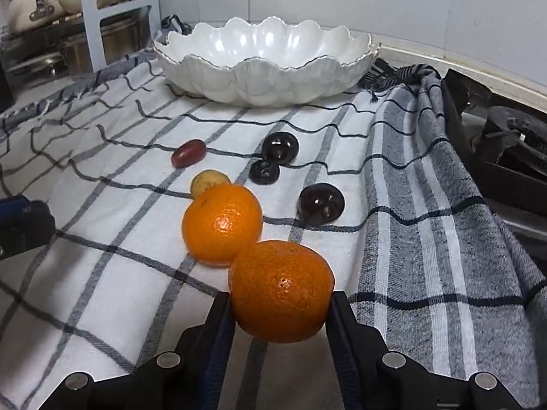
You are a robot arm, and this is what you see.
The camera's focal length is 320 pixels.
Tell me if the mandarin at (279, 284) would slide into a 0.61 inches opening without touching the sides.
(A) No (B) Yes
A
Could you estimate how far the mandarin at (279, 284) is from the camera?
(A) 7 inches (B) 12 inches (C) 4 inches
C
